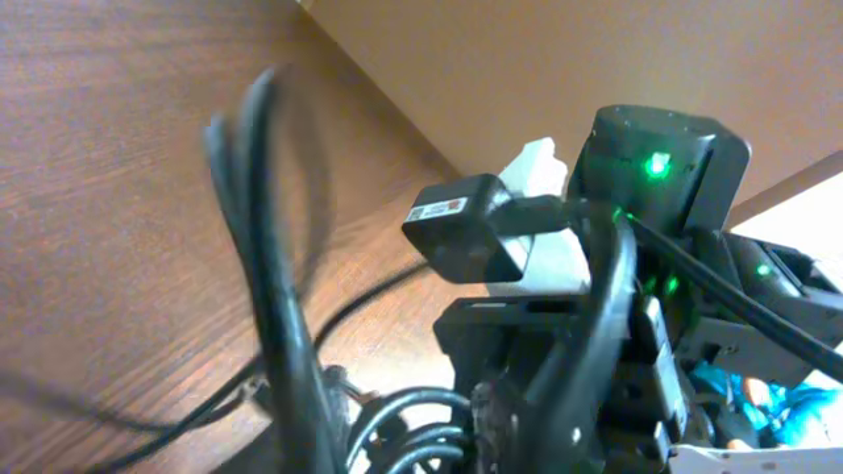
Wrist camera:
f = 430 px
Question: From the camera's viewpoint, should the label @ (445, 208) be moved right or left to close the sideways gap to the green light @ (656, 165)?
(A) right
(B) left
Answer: A

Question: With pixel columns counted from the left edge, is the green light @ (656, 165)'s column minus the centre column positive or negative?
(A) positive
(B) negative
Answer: A

